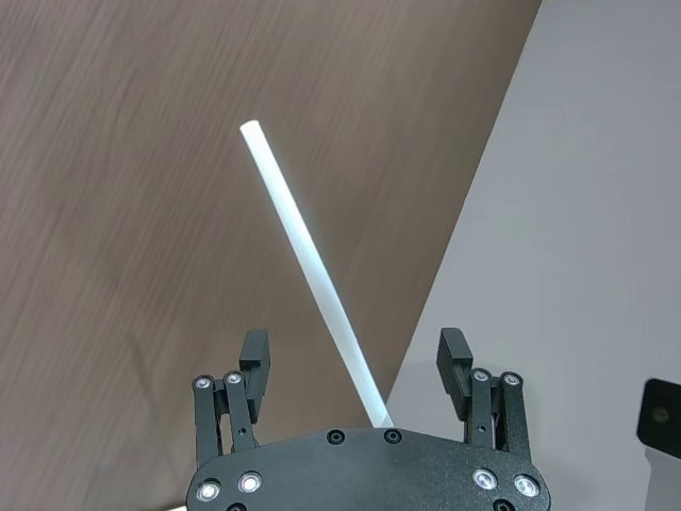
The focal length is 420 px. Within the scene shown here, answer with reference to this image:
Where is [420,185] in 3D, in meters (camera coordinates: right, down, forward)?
(0.131, -0.116, 0.678)

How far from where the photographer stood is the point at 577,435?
20.75 inches

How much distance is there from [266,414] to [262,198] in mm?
282

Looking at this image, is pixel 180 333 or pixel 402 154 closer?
pixel 180 333

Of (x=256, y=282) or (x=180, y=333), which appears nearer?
(x=180, y=333)

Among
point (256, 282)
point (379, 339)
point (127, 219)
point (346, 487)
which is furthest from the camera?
point (379, 339)

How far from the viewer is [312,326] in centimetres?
55.7

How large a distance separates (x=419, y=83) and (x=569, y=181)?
0.262 metres

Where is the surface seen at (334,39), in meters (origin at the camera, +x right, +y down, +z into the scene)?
(-0.005, -0.230, 0.441)

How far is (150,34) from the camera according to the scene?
30.0cm

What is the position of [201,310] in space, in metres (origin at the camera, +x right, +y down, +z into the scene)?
(-0.133, 0.051, 0.404)

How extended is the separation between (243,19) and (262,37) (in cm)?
2.4

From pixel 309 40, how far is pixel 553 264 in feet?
1.479

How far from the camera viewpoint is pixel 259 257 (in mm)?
446

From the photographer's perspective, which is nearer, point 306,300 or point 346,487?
point 346,487

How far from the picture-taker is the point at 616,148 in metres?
0.563

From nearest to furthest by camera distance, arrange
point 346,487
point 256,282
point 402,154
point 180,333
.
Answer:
point 346,487, point 180,333, point 256,282, point 402,154

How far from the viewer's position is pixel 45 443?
1.048 feet

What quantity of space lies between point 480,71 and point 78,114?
644mm

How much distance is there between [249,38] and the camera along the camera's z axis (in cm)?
36.4

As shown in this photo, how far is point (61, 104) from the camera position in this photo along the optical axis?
26.9 centimetres

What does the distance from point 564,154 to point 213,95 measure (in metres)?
0.519

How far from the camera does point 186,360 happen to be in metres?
0.407
